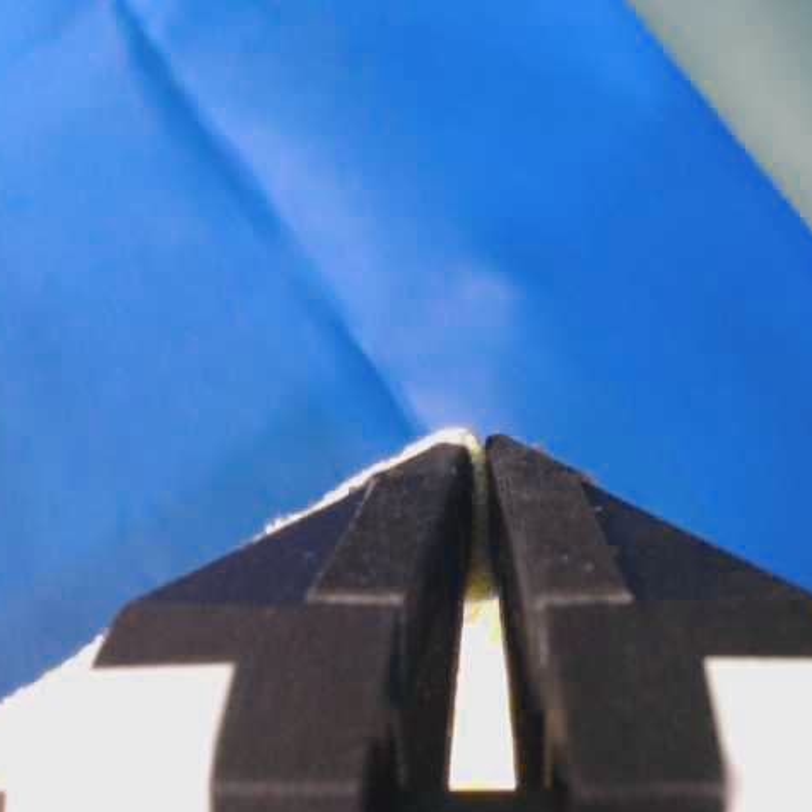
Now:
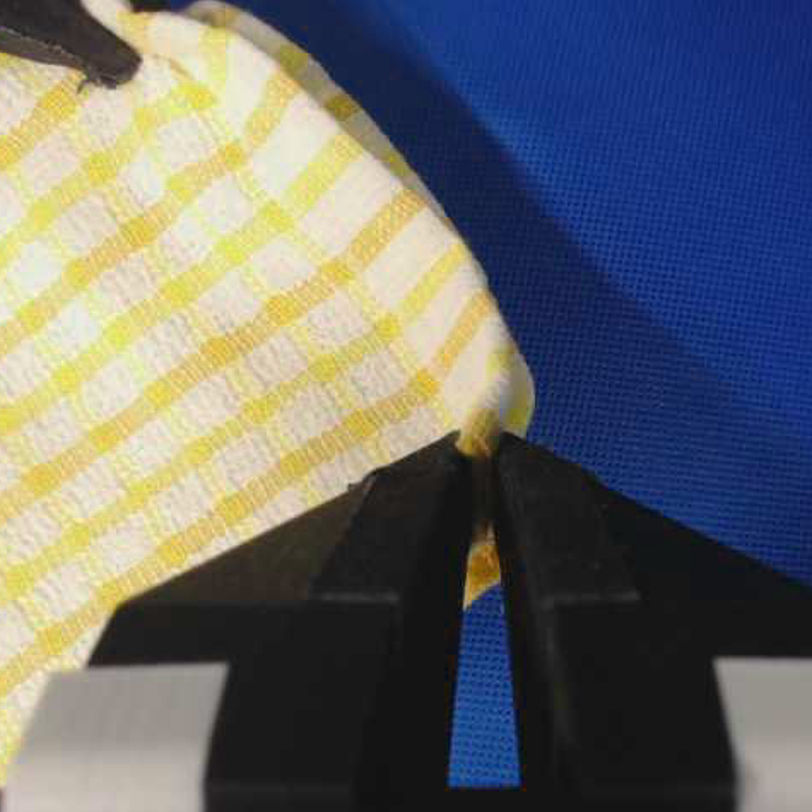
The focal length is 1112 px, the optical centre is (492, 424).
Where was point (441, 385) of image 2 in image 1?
hidden
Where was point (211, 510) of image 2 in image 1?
hidden
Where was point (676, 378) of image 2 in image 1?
hidden
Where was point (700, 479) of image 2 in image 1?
hidden
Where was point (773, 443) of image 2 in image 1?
hidden
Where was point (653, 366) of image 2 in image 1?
hidden
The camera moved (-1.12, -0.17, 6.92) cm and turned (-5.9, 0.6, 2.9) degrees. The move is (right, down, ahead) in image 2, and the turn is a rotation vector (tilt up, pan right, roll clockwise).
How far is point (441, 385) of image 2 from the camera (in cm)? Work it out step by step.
In image 1: hidden, so can't triangulate
Depth by eye ≈ 19.0 cm
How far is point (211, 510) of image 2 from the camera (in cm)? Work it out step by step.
In image 1: hidden, so can't triangulate
Depth by eye ≈ 19.2 cm
